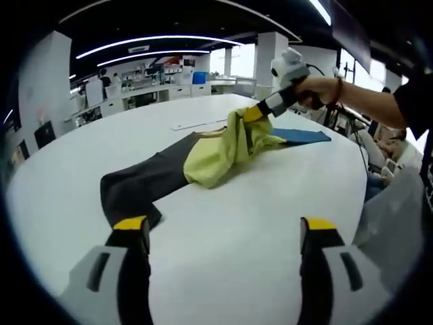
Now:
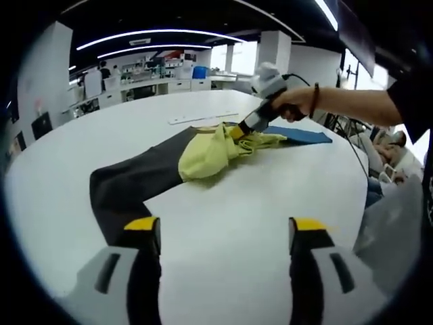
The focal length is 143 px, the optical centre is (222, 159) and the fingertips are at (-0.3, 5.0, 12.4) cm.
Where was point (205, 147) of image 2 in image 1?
[209, 150]
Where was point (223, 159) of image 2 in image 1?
[228, 161]
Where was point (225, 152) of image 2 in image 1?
[231, 152]
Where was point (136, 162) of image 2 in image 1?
[143, 167]
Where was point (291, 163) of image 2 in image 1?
[291, 163]
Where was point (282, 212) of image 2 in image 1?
[286, 212]
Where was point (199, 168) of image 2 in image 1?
[204, 170]
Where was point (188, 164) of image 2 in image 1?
[193, 167]
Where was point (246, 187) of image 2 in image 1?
[249, 188]
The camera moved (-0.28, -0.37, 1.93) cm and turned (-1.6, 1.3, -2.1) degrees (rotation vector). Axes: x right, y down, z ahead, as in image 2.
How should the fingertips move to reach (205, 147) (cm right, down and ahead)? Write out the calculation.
In image 1: (209, 150)
Lens distortion: small
Without the rotation = (209, 150) rotated by (1.6, -1.3, 2.1) degrees = (206, 145)
Disparity in y = 145 − 147 = -2 px, too small to triangulate
Estimated depth ≈ 33.9 cm
Right of the camera ≈ -4.2 cm
Down from the camera ≈ -2.8 cm
Offset = (right, down, depth) − fingertips = (-4.2, -2.8, 33.9) − (-0.3, 5.0, 12.4) = (-3.9, -7.8, 21.5) cm
Between the fingers? no
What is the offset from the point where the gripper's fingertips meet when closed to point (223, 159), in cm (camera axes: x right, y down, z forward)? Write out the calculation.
In image 1: (228, 161)
Lens distortion: small
Without the rotation = (228, 161) rotated by (1.6, -1.3, 2.1) degrees = (225, 157)
Disparity in x = 225 − 223 = 2 px, too small to triangulate
Estimated depth ≈ 26.9 cm
Right of the camera = (x − centre x) × depth / focal length = (223 − 222) × 26.9 / 143 = 0.2 cm
Down from the camera = (y − centre y) × depth / focal length = (159 − 159) × 26.9 / 143 = 0.0 cm
Offset = (right, down, depth) − fingertips = (0.2, 0.0, 26.9) − (-0.3, 5.0, 12.4) = (0.5, -5.0, 14.5) cm
Between the fingers? no
